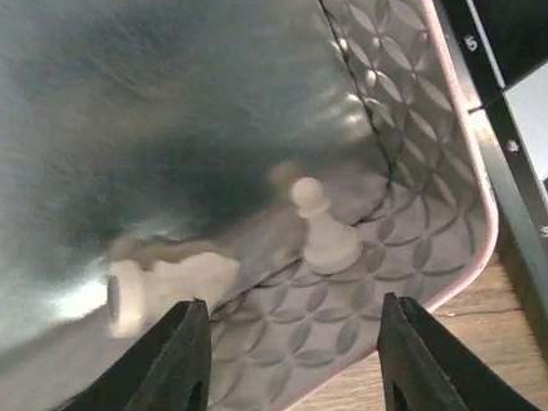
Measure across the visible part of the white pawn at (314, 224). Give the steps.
Actual size ~ 2.5 cm
Endpoints: (291, 193), (347, 267)
Apparent size = sqrt((347 - 291)**2 + (267 - 193)**2) = 93 px
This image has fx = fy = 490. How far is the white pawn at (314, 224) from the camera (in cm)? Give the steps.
Depth = focal length * actual size / apparent size = 490 * 2.5 / 93 = 13.2 cm
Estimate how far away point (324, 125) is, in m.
0.14
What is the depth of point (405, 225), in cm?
12.5
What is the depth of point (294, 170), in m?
0.14
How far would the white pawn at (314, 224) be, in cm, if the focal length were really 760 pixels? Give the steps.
Depth = focal length * actual size / apparent size = 760 * 2.5 / 93 = 20.4 cm
